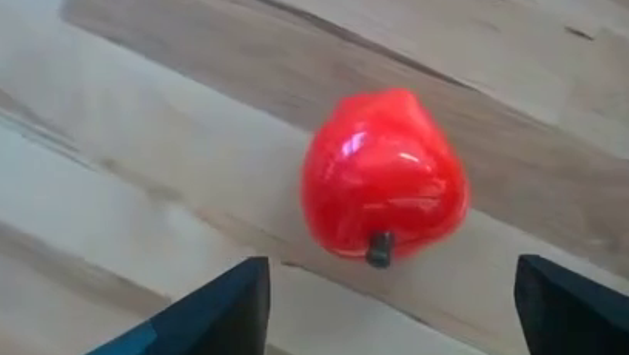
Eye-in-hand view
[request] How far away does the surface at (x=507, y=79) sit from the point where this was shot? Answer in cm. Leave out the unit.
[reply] 19.8
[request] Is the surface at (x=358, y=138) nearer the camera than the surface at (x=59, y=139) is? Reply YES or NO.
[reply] YES
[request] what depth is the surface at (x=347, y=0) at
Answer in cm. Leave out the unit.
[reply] 20.3
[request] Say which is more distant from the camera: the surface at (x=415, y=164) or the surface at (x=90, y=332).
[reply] surface at (x=90, y=332)
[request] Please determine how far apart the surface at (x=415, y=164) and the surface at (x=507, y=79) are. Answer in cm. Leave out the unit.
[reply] 7.7
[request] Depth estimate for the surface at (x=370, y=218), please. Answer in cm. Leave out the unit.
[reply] 15.2
